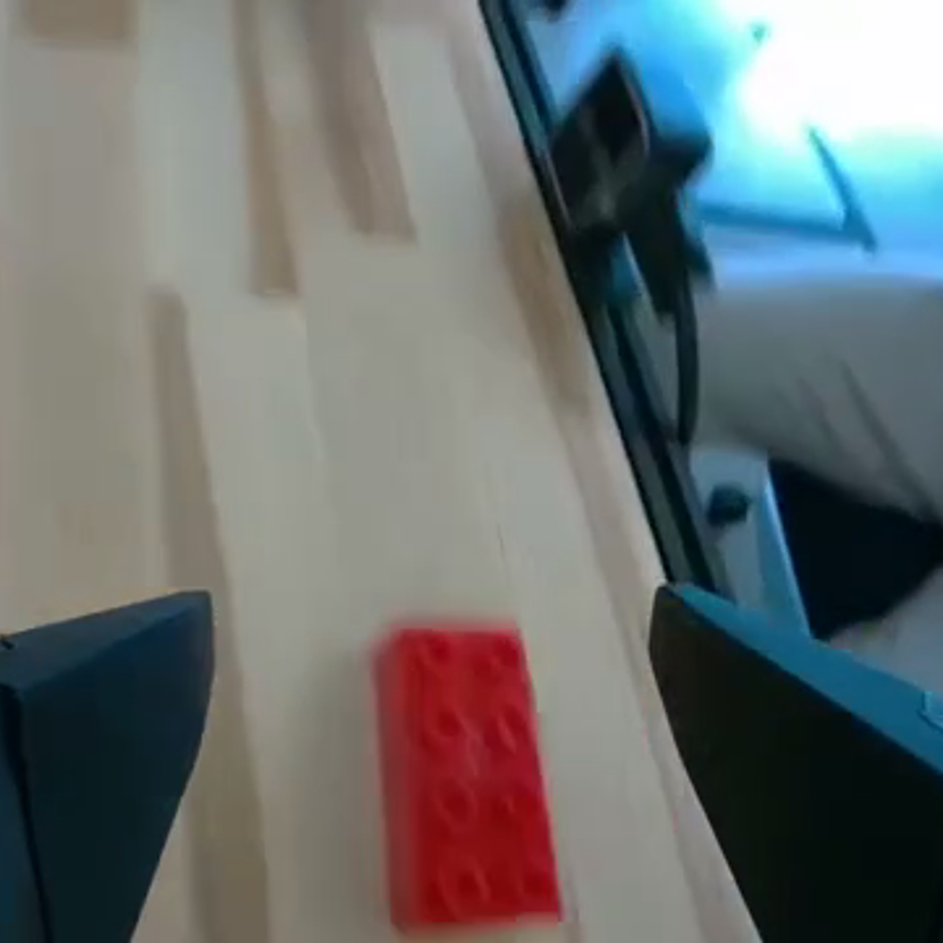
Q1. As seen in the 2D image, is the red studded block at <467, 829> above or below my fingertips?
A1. Below

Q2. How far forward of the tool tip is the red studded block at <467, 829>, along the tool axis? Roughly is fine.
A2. About 0.05 m

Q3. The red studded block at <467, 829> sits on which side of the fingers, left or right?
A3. Right

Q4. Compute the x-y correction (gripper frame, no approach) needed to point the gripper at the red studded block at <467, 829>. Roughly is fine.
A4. 0.01 m to the right and 0.08 m down

